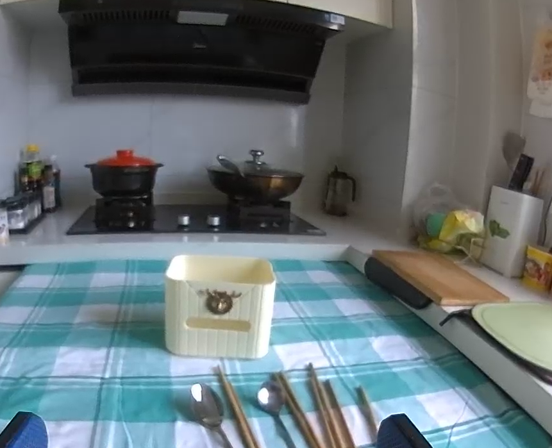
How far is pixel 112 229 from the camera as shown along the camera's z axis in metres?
1.051

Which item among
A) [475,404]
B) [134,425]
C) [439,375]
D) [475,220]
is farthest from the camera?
[475,220]

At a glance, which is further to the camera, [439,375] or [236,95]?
[236,95]

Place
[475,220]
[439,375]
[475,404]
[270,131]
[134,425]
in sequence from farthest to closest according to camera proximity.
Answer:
[270,131], [475,220], [439,375], [475,404], [134,425]

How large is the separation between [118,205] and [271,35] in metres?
0.795

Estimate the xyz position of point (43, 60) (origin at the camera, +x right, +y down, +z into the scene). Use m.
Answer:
(-0.841, -0.682, 1.251)

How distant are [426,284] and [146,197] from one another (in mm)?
877

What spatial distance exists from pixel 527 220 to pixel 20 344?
1.267m

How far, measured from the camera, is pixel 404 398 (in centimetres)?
51.7

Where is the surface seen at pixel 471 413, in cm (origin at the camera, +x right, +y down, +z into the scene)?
(30.2, 25.6, 48.7)

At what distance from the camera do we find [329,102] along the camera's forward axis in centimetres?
162.4

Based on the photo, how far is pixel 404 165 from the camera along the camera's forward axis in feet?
4.043

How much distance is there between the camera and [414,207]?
1241mm

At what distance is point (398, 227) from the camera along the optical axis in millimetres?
1265

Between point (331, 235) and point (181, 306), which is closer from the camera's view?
point (181, 306)

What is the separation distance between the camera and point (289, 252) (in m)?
1.069

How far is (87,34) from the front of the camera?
3.672 ft

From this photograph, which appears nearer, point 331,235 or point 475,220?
point 475,220

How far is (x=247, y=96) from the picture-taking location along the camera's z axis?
1.468 meters

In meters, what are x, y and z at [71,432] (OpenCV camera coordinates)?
(-0.232, 0.234, 0.364)

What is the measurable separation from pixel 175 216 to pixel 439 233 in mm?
824

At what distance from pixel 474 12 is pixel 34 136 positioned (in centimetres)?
163.3

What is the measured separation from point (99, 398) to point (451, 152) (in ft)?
4.148
